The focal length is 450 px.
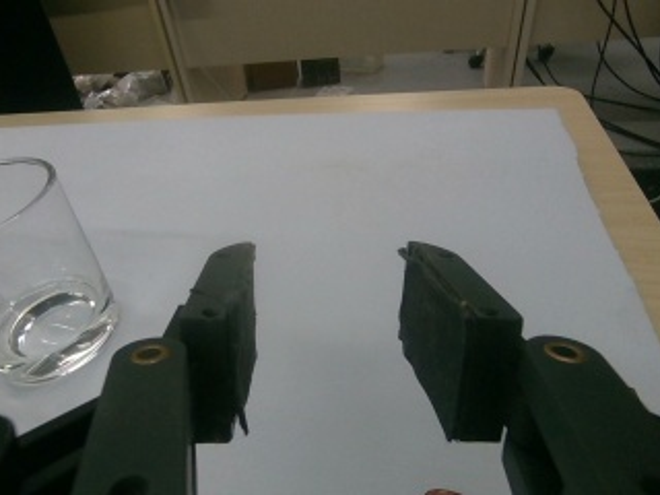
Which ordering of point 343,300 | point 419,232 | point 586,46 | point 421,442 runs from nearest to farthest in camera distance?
point 421,442 < point 343,300 < point 419,232 < point 586,46

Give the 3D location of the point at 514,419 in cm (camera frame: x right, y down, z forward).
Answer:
(2.9, 2.8, 7.4)

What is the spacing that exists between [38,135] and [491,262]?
1.473 feet

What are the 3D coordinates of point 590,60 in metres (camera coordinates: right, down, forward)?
(1.155, -0.833, 2.100)

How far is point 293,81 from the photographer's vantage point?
233.1cm

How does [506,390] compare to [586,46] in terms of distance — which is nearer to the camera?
[506,390]

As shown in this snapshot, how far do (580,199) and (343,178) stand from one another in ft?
0.47

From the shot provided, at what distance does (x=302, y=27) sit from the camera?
153.1 centimetres

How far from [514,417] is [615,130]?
189.5 cm

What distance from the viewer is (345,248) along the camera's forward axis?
25.7 centimetres

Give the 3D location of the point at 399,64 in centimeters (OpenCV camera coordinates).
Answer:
(36.2, -97.2, 242.5)

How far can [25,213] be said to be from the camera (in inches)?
6.26

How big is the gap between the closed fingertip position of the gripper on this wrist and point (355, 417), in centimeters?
9.0

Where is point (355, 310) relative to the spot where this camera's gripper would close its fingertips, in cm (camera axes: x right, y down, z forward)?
(1.4, 2.4, 10.9)

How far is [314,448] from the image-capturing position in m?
0.17

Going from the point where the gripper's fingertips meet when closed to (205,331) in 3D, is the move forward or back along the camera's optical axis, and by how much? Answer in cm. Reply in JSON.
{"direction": "back", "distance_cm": 4.0}

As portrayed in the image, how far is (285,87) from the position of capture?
7.651 feet

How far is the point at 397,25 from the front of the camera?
149.1 cm

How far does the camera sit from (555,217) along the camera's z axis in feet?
0.86

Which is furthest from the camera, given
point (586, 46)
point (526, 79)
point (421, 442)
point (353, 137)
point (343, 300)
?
point (586, 46)

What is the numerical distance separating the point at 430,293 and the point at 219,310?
3.9 cm

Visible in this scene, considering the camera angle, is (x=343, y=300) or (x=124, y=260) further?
(x=124, y=260)

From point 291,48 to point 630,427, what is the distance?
1.71m

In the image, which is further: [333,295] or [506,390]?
[333,295]

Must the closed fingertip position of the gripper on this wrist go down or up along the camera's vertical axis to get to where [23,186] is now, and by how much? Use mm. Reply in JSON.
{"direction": "up", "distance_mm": 36}

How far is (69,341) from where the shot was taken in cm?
19.7

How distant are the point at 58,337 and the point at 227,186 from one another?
16.1 centimetres
